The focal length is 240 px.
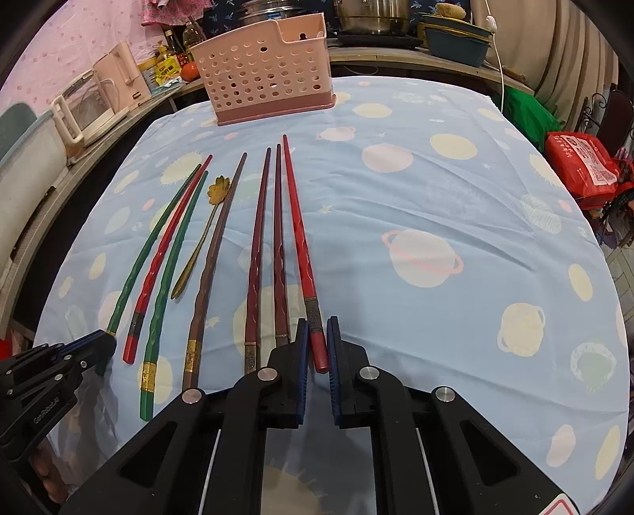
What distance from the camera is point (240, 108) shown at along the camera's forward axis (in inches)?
11.57

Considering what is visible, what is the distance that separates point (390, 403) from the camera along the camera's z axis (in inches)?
2.48

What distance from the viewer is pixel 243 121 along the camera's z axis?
305mm

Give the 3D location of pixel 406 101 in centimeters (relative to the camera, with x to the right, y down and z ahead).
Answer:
(12.8, -24.0, 28.2)

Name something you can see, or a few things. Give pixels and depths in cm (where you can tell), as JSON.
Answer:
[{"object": "cloth", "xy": [456, 222], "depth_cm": 15.2}, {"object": "kettle", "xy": [85, 107]}, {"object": "blue tub", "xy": [456, 40]}, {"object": "red bag", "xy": [583, 166]}]

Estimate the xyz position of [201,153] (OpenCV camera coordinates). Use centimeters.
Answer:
(-15.2, -14.6, 26.7)

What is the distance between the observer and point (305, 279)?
0.470 feet

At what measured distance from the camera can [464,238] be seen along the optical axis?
0.473 feet

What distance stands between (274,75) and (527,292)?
0.36m

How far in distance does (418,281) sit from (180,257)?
0.564 feet

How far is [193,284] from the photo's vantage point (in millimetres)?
155

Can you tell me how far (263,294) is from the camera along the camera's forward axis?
14.3 centimetres

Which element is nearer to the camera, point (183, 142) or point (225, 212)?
point (225, 212)

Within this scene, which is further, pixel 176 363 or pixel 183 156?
pixel 183 156

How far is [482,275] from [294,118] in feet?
0.92

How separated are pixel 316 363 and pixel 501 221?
16.6 centimetres

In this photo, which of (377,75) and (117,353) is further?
(377,75)

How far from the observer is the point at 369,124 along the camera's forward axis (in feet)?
0.80
